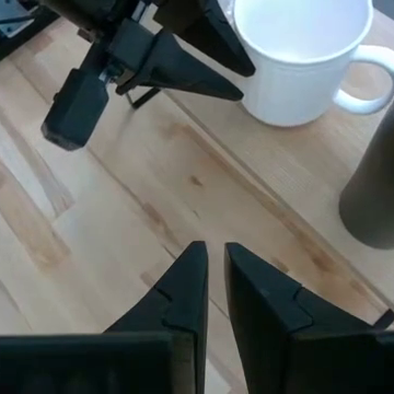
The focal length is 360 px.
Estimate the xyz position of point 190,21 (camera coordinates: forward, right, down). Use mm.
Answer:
(220, -4, -109)

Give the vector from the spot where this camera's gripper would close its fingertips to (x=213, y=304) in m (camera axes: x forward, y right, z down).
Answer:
(0.292, 0.009, 0.101)

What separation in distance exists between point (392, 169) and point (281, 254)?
0.255 m

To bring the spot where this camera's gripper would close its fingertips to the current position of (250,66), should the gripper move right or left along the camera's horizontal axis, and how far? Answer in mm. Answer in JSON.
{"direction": "right", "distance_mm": 26}

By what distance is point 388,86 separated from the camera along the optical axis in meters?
0.302

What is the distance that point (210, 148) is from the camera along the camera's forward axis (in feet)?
1.530

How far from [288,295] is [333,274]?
358 millimetres

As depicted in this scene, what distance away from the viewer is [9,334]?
0.411 meters

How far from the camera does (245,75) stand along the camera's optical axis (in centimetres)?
24.3

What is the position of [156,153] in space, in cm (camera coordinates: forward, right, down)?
(47.2, -5.3, -5.7)

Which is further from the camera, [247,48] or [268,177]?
[268,177]

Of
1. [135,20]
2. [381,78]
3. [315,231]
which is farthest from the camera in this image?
[381,78]

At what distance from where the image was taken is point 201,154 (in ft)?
1.524

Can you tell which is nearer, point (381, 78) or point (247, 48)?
point (247, 48)

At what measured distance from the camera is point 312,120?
29.9 centimetres

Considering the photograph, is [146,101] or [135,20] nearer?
[135,20]

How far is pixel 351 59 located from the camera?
22.6cm

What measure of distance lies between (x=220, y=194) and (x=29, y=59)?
14.70 inches

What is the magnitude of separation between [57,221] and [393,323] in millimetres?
405

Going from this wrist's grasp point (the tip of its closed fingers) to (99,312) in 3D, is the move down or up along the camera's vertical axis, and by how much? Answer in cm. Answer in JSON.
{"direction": "down", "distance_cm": 11.5}

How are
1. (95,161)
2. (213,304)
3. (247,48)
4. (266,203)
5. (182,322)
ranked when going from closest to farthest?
(182,322) < (247,48) < (213,304) < (266,203) < (95,161)

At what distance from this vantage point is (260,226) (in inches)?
16.76

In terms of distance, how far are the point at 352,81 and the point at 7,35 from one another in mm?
508

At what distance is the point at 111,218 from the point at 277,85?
0.283m

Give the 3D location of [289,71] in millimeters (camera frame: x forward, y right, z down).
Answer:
(223, 58, -78)

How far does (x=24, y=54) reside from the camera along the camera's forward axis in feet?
1.819

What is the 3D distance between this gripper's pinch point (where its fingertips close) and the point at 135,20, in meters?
0.151
